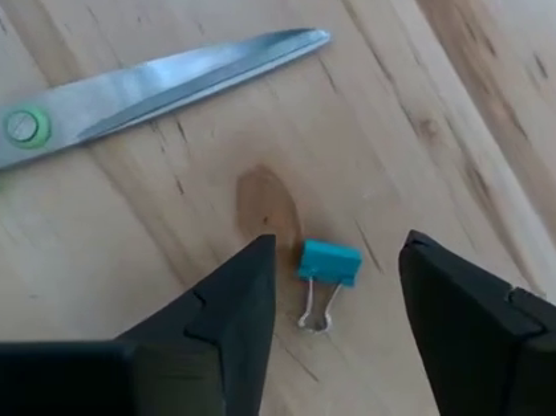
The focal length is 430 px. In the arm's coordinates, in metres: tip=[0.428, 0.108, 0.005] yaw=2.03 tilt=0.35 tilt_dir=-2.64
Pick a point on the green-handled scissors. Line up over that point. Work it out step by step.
Green-handled scissors: at (44, 138)
Going straight down, the gripper lands at: (344, 248)
Offset right in the image ≈ -0.076 m
Offset up in the image ≈ 0.029 m
Image right, in the arm's axes = (cos(yaw), sin(yaw)) = (cos(2.03), sin(2.03)) = (-0.443, 0.896)
Image up, in the arm's axes = (-sin(yaw), cos(yaw)) = (-0.896, -0.443)
Move = offset right · image right + offset up · image up = -0.076 · (-0.443, 0.896) + 0.029 · (-0.896, -0.443) = (0.008, -0.081) m
Target = tip + move = (0.428, 0.108) + (0.008, -0.081) = (0.436, 0.027) m
Length of the move = √(0.008² + (-0.081)²) = 0.081 m
Already lined up (within 0.02 m)? 0.081 ≥ 0.02, so no
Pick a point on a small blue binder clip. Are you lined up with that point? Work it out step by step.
Small blue binder clip: at (328, 264)
Going straight down, the gripper lands at: (344, 248)
Offset right in the image ≈ -0.004 m
Offset up in the image ≈ -0.004 m
Image right, in the arm's axes = (cos(yaw), sin(yaw)) = (cos(2.03), sin(2.03)) = (-0.443, 0.896)
Image up, in the arm's axes = (-sin(yaw), cos(yaw)) = (-0.896, -0.443)
Move = offset right · image right + offset up · image up = -0.004 · (-0.443, 0.896) + (-0.004) · (-0.896, -0.443) = (0.005, -0.002) m
Target = tip + move = (0.428, 0.108) + (0.005, -0.002) = (0.433, 0.106) m
Length of the move = √(0.005² + (-0.002)²) = 0.005 m
Lined up (within 0.02 m)? 0.005 < 0.02, so yes
